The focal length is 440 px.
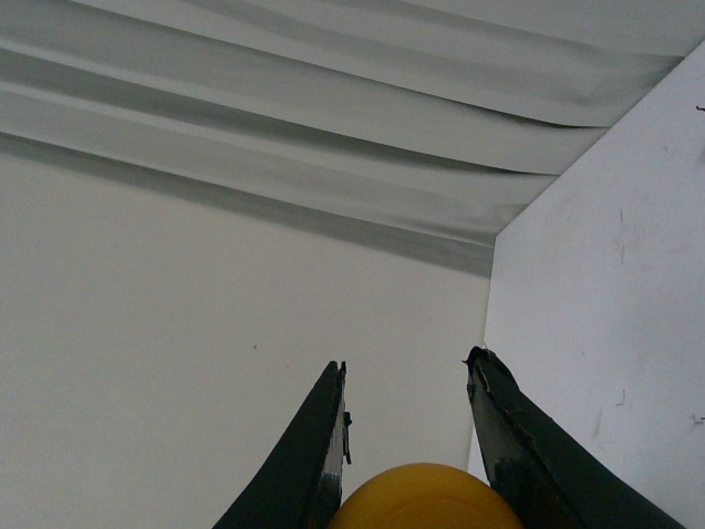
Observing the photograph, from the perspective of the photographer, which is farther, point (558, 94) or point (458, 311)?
point (458, 311)

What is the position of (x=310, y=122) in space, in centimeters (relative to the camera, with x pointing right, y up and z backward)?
(-5.7, 19.4, -60.2)

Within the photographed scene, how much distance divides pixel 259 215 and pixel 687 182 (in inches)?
27.71

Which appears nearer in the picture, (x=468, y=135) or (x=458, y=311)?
(x=468, y=135)

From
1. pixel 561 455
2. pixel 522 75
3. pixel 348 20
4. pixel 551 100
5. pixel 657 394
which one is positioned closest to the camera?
pixel 561 455

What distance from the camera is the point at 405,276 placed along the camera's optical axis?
0.878 m

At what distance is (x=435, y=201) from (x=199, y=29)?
18.24 inches

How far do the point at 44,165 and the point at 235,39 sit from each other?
0.671 m

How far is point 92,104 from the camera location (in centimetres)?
67.3

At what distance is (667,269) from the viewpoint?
16.26 inches

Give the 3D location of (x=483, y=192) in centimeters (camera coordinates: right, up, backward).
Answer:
(21.6, 12.0, -73.0)

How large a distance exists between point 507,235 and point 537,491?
800mm

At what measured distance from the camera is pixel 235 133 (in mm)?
671

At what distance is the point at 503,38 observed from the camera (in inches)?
16.99

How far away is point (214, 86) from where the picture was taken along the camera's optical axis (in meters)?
0.561

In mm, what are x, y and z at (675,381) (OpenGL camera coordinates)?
(279, -101, -376)

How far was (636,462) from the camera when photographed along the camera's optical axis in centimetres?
39.8

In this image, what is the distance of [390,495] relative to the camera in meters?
0.069

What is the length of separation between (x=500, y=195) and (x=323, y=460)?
2.376ft

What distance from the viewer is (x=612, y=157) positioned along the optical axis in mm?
537

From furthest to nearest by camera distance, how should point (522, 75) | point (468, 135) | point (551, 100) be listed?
point (468, 135), point (551, 100), point (522, 75)

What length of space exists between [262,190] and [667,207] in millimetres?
675
